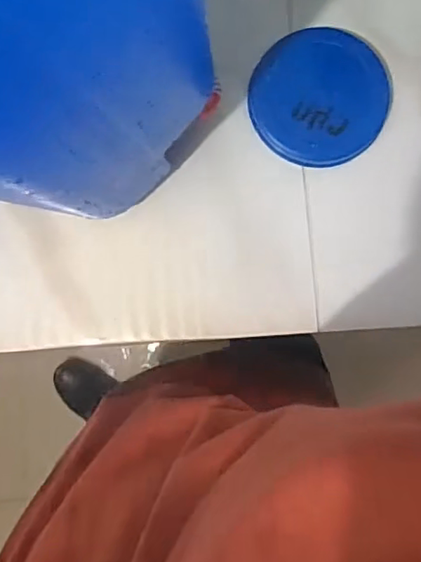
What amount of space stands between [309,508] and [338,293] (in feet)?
0.844

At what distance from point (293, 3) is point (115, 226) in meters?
0.261

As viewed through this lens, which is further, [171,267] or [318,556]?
[171,267]

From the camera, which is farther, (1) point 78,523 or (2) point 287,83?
(2) point 287,83

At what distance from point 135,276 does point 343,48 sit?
10.76 inches

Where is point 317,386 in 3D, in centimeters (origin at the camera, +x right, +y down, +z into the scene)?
(11.9, 10.7, 63.9)

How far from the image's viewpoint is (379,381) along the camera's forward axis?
2.906ft

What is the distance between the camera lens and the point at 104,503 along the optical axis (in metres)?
0.416

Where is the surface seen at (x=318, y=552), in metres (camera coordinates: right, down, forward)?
(0.045, 0.107, 0.253)

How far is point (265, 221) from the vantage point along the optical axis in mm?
496

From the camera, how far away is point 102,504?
0.415 m

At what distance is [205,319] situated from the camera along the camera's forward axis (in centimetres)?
51.2

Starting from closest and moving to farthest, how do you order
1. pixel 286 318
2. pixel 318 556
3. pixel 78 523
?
pixel 318 556
pixel 78 523
pixel 286 318

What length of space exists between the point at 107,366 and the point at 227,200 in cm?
94.9

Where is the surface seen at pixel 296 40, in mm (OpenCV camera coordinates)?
(77, -213, 453)

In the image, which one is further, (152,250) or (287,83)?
(152,250)

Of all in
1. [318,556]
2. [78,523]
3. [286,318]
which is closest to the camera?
[318,556]

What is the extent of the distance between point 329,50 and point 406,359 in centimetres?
54.9

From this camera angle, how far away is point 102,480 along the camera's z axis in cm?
43.9

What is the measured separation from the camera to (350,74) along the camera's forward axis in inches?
17.60

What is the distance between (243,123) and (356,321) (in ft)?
0.664

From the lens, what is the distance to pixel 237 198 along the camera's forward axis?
496 mm

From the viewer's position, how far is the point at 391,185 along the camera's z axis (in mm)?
492
